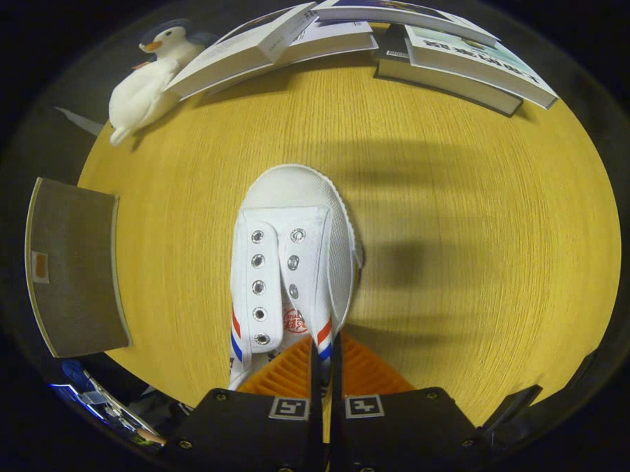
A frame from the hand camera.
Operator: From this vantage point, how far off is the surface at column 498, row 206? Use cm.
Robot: It's about 15.0 centimeters away.
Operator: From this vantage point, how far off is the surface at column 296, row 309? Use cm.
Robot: It's about 13.1 centimeters away.
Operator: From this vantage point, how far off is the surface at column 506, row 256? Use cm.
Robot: It's about 14.3 centimeters away.
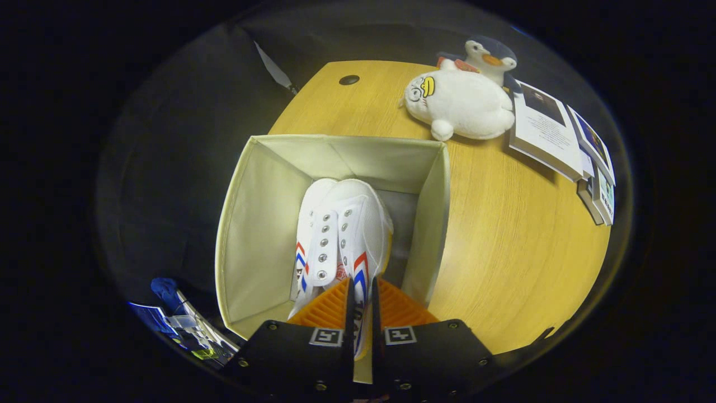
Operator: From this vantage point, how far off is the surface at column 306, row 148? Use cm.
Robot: It's about 16.4 centimeters away.
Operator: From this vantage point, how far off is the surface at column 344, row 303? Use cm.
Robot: It's about 10.3 centimeters away.
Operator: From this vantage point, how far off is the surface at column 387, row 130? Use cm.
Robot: It's about 31.8 centimeters away.
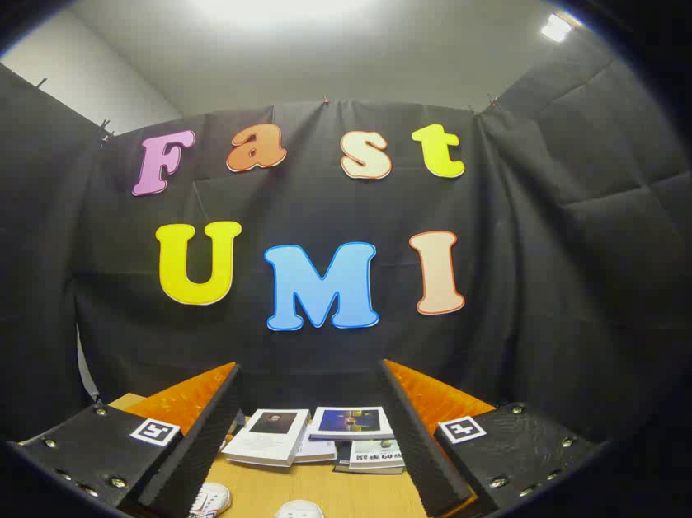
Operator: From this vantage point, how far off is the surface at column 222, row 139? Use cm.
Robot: It's about 96.0 centimeters away.
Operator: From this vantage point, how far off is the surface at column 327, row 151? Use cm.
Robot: It's about 94.8 centimeters away.
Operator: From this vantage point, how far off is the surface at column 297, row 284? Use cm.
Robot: It's about 84.0 centimeters away.
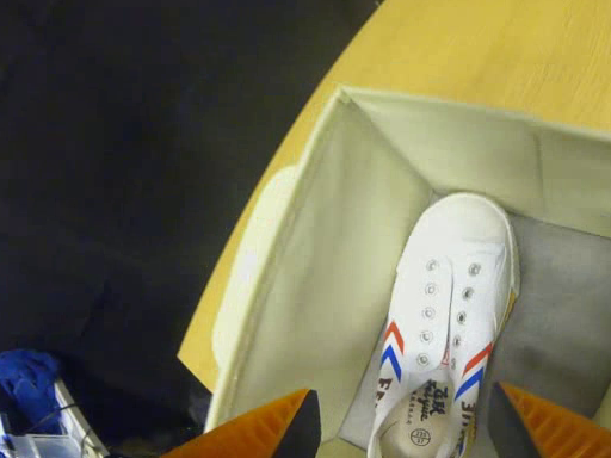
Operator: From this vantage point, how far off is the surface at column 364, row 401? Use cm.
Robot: It's about 29.4 centimeters away.
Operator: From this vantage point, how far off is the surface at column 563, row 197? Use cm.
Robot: It's about 17.9 centimeters away.
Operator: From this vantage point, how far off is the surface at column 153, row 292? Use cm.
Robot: It's about 80.7 centimeters away.
